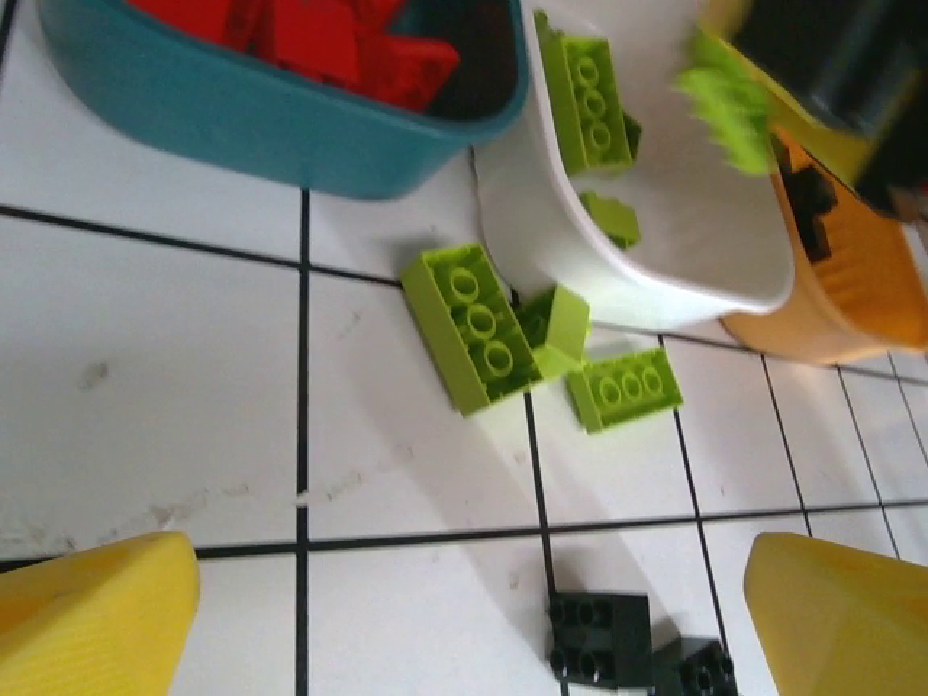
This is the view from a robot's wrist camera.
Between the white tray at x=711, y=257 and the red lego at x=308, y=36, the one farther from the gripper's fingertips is the white tray.
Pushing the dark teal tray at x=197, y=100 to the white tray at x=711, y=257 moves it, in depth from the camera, farther
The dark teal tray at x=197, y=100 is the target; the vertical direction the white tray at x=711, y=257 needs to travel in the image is up.
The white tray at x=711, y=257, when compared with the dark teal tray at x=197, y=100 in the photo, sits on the right.
